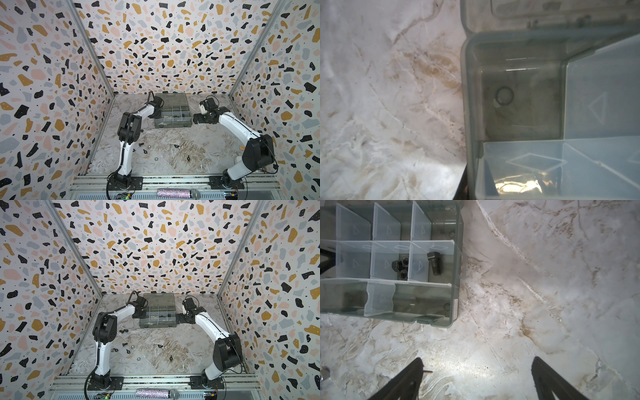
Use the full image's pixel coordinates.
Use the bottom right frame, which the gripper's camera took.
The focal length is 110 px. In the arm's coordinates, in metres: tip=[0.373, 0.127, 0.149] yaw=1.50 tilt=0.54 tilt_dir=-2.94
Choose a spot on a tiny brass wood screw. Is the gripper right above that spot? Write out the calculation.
Tiny brass wood screw: at (428, 372)
Going straight down, the gripper lands at: (487, 329)
Error right in the picture ~ -0.127 m
Error up in the picture ~ -0.087 m
Picture right, in the arm's axes = (cos(yaw), sin(yaw)) = (cos(1.50), sin(1.50)) = (0.071, 0.997)
Picture up, in the arm's axes = (-sin(yaw), cos(yaw)) = (-0.997, 0.071)
Move = error right * picture right + error up * picture up = -0.127 * (0.071, 0.997) + (-0.087) * (-0.997, 0.071) = (0.078, -0.133) m
Goal = tip + move = (0.373, 0.127) + (0.078, -0.133) = (0.451, -0.006) m
Length of the move = sqrt(0.078**2 + (-0.133)**2) = 0.154 m
Lined up (within 0.02 m)? 0.154 >= 0.02, so no
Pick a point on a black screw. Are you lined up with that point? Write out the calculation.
Black screw: at (434, 263)
Going straight down, the gripper lands at: (487, 329)
Error right in the picture ~ -0.101 m
Error up in the picture ~ 0.123 m
Picture right, in the arm's axes = (cos(yaw), sin(yaw)) = (cos(1.50), sin(1.50)) = (0.071, 0.997)
Picture up, in the arm's axes = (-sin(yaw), cos(yaw)) = (-0.997, 0.071)
Move = error right * picture right + error up * picture up = -0.101 * (0.071, 0.997) + 0.123 * (-0.997, 0.071) = (-0.130, -0.092) m
Goal = tip + move = (0.373, 0.127) + (-0.130, -0.092) = (0.243, 0.035) m
Length of the move = sqrt((-0.130)**2 + (-0.092)**2) = 0.159 m
Lined up (within 0.02 m)? 0.159 >= 0.02, so no
